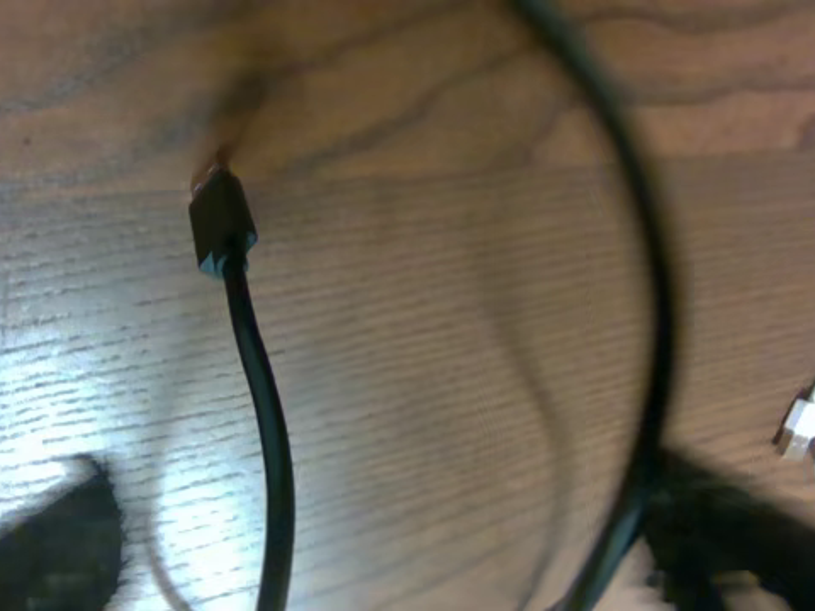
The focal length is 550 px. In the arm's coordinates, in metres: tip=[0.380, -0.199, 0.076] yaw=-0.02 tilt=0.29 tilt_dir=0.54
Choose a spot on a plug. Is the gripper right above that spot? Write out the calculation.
Plug: pixel (803, 421)
Spot straight below the gripper: (297, 342)
Error right in the image ≈ 0.214 m
Error up in the image ≈ -0.051 m
Image right, in the arm's axes = (cos(yaw), sin(yaw)) = (cos(-0.02), sin(-0.02)) = (1.000, -0.020)
Image up, in the arm's axes = (-sin(yaw), cos(yaw)) = (0.020, 1.000)
Move = error right × image right + error up × image up = 0.214 × (1.000, -0.020) + (-0.051) × (0.020, 1.000) = (0.213, -0.055) m
Target = tip + move = (0.380, -0.199) + (0.213, -0.055) = (0.593, -0.254) m
Length of the move = √(0.213² + (-0.055)²) = 0.220 m
Lined up (within 0.02 m)? 0.220 ≥ 0.02, so no
